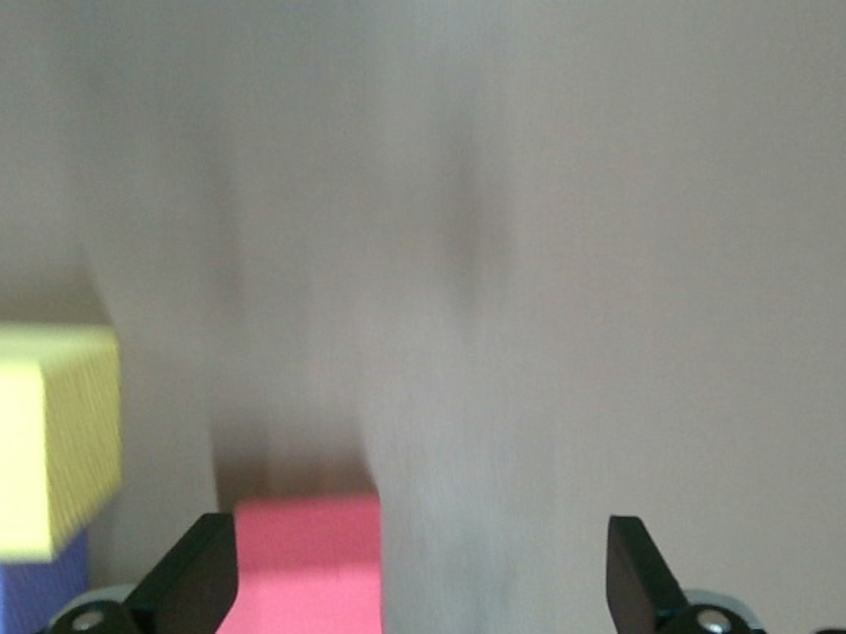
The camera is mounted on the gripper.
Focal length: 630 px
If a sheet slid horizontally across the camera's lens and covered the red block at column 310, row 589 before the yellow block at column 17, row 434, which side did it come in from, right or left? right
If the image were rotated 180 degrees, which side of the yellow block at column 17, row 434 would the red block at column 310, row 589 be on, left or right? left
